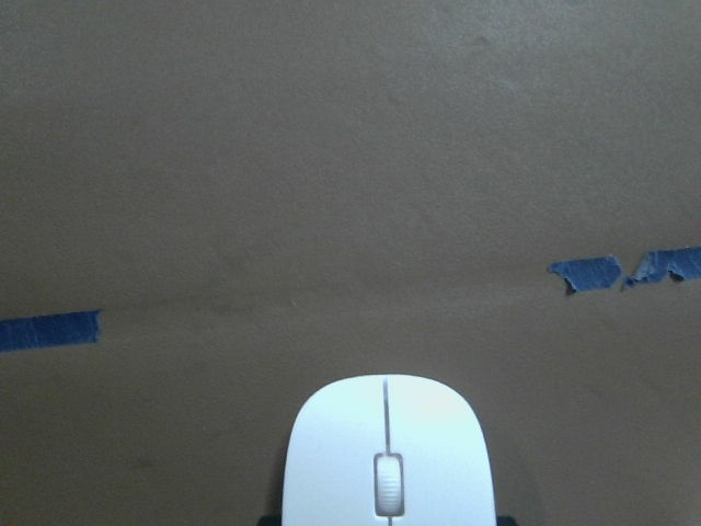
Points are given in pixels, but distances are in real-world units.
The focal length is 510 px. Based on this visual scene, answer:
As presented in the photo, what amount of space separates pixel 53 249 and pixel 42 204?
1.5 cm

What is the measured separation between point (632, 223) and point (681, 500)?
0.09 m

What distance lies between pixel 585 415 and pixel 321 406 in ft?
0.27

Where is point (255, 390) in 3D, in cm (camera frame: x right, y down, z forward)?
(-2.9, 3.8, 15.7)

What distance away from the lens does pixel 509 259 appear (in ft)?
0.53

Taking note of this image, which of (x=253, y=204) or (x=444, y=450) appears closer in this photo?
(x=444, y=450)

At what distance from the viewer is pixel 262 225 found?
16.1 centimetres

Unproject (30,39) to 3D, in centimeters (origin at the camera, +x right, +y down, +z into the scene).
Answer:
(-10.6, -7.5, 16.7)

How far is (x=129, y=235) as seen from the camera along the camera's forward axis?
161 millimetres

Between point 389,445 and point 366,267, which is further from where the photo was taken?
point 366,267

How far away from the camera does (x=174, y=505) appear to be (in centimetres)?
15.4

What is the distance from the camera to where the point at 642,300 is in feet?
0.52

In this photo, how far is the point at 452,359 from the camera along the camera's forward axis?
0.16 metres

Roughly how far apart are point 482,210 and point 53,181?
0.14 meters

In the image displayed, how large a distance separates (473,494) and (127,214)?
0.13 metres

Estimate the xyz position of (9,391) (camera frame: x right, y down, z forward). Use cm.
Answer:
(-10.6, 3.9, 15.7)

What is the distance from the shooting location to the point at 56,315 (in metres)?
0.16

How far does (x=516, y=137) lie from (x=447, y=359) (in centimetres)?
7.4

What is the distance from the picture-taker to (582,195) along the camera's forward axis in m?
0.16

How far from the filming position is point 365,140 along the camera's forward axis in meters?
0.16

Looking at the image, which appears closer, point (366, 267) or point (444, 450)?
point (444, 450)
